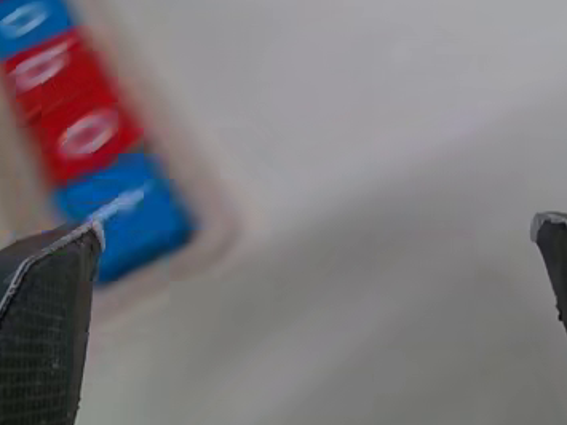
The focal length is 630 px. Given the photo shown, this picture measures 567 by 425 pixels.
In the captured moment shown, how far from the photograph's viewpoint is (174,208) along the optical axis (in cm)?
17.6

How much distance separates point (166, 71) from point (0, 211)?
73 millimetres

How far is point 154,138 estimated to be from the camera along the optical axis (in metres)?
0.197

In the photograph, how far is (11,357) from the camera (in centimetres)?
6.6

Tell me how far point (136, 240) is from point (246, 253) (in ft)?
0.099

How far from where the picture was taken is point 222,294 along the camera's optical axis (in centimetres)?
16.6

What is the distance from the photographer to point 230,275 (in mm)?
169

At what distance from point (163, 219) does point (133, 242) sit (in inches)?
0.41

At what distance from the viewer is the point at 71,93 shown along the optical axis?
19.9 centimetres

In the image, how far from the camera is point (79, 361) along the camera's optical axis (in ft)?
0.295

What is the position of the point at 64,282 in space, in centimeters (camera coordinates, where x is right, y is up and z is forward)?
(-2.9, -0.9, 8.3)

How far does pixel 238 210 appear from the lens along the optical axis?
0.595 ft

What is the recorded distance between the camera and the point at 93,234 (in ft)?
0.328

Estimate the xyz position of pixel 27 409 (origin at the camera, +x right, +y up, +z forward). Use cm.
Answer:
(-2.9, -2.2, 7.0)

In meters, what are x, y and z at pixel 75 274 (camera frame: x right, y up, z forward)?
(-0.029, -0.009, 0.088)
